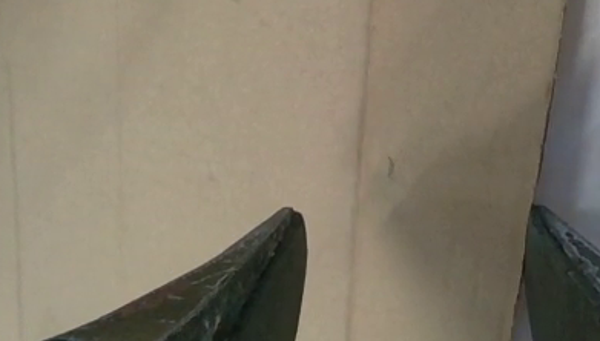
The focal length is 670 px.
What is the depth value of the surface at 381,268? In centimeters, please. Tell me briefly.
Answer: 17.2 cm or so.
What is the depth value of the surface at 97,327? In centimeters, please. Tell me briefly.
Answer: 9.1 cm or so.
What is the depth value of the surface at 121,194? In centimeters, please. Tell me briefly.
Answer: 22.6 cm or so.
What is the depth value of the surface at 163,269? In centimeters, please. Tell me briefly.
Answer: 22.2 cm or so.
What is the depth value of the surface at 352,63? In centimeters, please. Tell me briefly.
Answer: 16.3 cm or so.
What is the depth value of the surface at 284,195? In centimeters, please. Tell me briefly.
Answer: 18.5 cm or so.
